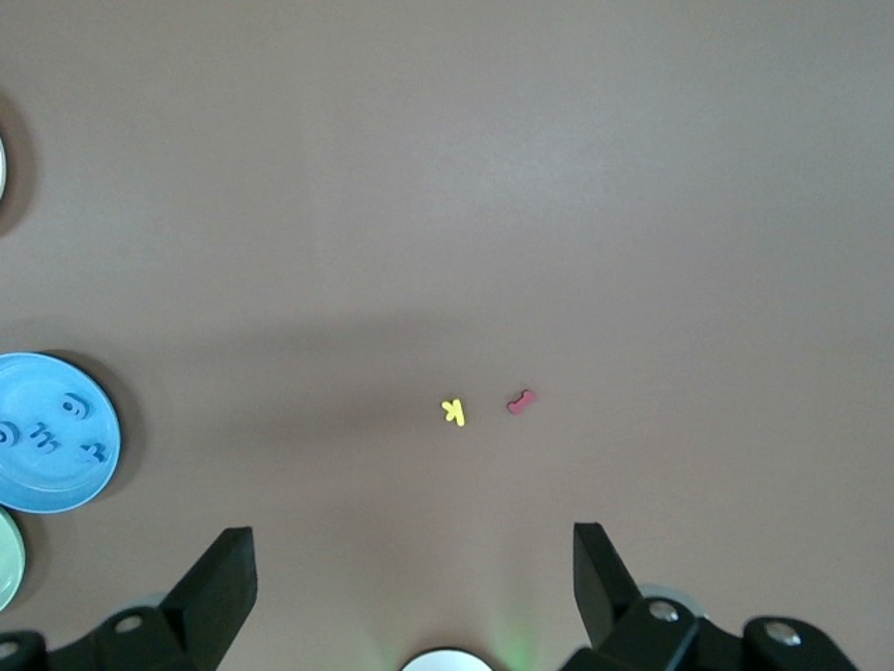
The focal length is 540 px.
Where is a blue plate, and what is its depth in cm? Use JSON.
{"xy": [60, 432], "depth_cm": 64.9}
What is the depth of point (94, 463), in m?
0.656
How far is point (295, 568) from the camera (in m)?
0.698
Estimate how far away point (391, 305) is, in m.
0.633
